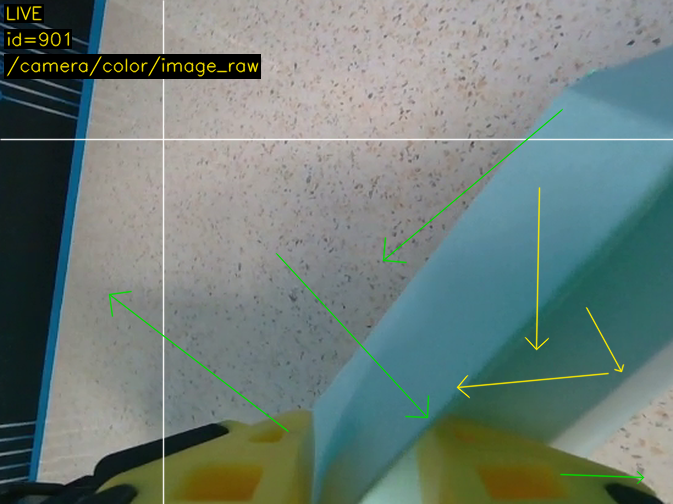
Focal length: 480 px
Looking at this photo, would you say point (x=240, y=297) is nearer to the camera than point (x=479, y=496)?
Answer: no
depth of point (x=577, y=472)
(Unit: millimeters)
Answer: 64 mm
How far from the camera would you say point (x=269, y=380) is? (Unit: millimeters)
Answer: 299 mm
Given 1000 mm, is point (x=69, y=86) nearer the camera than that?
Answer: yes
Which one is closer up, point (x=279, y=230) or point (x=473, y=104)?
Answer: point (x=473, y=104)
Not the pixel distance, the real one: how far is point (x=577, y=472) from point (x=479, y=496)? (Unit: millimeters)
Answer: 16 mm
